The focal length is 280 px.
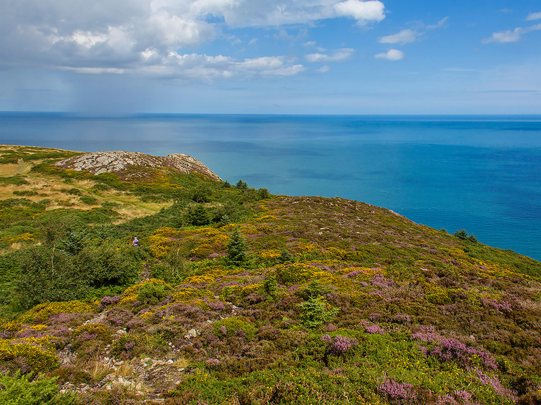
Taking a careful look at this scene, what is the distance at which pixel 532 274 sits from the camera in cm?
2698

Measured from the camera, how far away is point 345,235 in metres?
29.8

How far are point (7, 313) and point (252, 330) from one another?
39.6ft

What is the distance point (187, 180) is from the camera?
6272 cm

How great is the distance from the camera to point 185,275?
19047 mm

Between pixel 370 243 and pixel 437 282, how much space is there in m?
11.2

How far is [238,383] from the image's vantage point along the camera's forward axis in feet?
28.0

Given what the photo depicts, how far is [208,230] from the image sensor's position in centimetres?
2947

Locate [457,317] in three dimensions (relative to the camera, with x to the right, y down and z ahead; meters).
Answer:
(8.33, 5.14, 12.27)

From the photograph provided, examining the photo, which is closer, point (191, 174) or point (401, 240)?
point (401, 240)

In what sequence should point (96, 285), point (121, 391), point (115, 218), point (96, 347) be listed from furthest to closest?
point (115, 218), point (96, 285), point (96, 347), point (121, 391)

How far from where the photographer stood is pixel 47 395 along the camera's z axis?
7203 millimetres

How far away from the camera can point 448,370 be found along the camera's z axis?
8953 millimetres

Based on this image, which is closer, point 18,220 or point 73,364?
point 73,364

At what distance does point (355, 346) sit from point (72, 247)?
19.9 meters

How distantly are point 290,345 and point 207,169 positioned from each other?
242 ft

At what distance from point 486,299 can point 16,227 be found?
39.9 meters

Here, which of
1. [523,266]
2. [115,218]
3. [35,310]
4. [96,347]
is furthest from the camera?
[115,218]

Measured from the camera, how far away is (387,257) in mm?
24594

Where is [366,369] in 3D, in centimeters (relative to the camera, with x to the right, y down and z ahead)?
(302, 528, 867)

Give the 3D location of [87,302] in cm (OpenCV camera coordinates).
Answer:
(-967, 533, 1461)

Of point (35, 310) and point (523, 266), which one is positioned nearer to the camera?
point (35, 310)

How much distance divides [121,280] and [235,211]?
66.2ft
